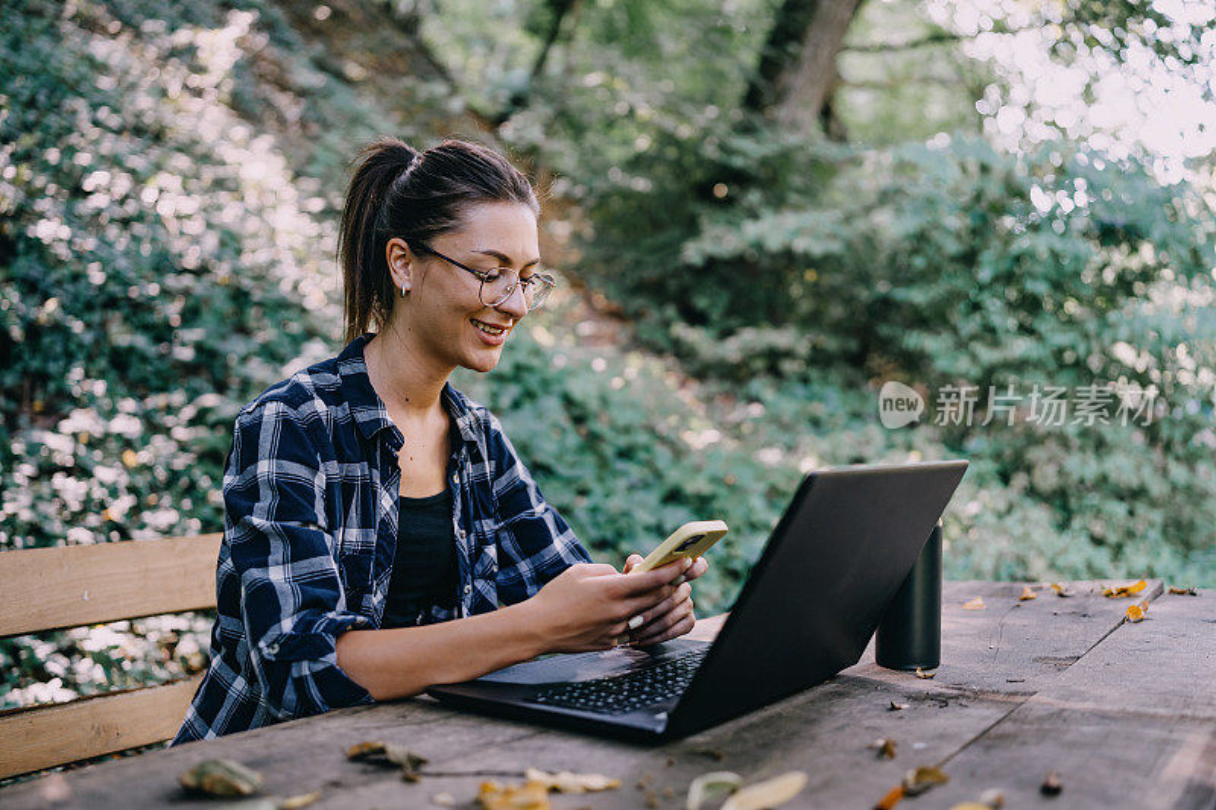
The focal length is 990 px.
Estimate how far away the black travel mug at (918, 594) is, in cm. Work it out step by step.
Edges: (936, 525), (933, 670)
Actual size ≈ 22.4 cm
Size in pixels = √((936 − 933)² + (670 − 525)²) = 145 px
Depth = focal length × actual size ÷ size in pixels = 990 × 22.4 ÷ 145 = 152.9 cm
